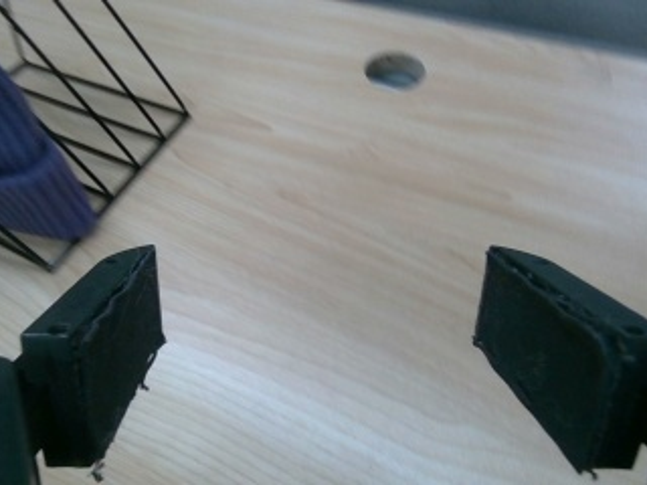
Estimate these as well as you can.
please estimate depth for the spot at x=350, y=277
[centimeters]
It's about 27 centimeters away.
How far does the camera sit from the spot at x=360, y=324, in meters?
Around 0.25 meters.
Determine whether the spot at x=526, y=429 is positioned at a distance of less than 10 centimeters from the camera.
no
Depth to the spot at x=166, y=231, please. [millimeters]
That's 282 millimeters.
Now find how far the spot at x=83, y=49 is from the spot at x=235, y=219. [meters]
0.26 meters or so.
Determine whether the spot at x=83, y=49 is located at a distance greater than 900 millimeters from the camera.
no
